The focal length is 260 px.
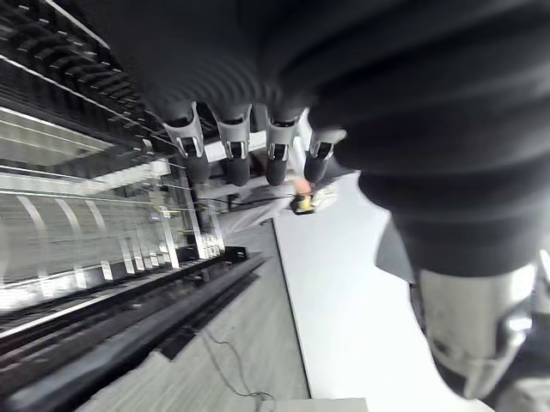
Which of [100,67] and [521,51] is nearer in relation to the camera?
[521,51]

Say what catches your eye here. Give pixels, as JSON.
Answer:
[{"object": "rack", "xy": [86, 233]}]

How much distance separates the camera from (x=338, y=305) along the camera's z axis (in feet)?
5.890

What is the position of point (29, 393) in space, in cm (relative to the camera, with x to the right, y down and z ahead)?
(-14.3, 10.3, 14.3)

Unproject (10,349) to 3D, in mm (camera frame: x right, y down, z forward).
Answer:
(-189, 96, 176)

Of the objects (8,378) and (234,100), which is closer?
(234,100)

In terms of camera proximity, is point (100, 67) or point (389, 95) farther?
point (100, 67)

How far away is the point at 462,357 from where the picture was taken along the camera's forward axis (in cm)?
10.4

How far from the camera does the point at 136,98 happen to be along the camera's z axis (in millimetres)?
417

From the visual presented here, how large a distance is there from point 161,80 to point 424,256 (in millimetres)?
96

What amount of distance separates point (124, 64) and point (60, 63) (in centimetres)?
33.9

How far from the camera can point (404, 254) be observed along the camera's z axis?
25.3cm

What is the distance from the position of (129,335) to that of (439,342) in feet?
0.729

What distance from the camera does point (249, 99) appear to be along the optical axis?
2.99 inches

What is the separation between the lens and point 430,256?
8.4 centimetres

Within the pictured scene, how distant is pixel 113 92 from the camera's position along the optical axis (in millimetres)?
383

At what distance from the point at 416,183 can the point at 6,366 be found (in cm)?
24.9

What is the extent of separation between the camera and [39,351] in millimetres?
176
